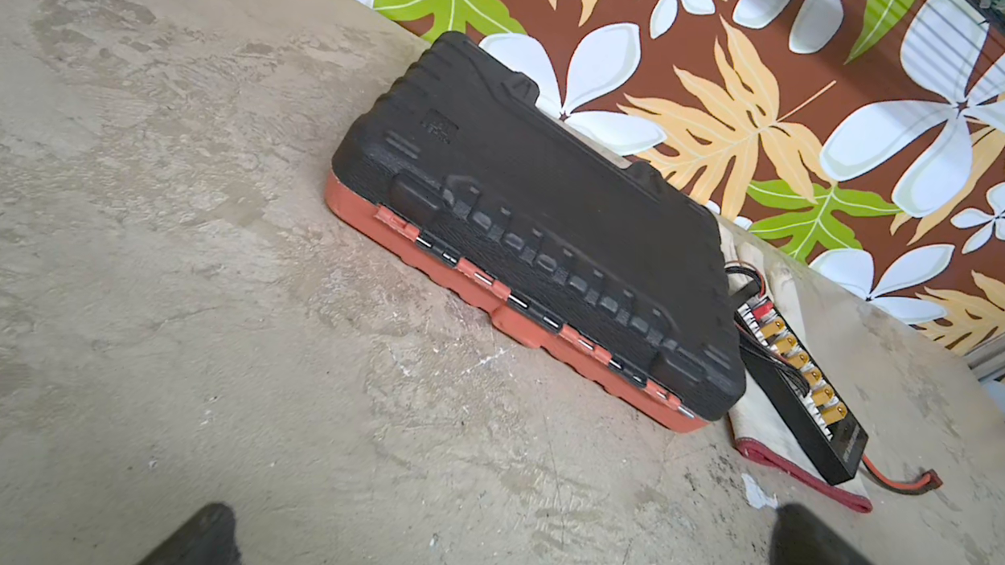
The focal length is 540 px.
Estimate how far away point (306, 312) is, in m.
0.261
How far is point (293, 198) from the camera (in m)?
0.303
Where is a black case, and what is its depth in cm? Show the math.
Location: (600, 245)
Edge pixels: (382, 95), (737, 348)
Size in pixels = sqrt((737 - 382)^2 + (348 - 95)^2) = 436 px
True size: about 25.4 cm
Distance = focal length * true size / size in pixels = 540 * 25.4 / 436 = 31.5 cm
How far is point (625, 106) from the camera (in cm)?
58.9
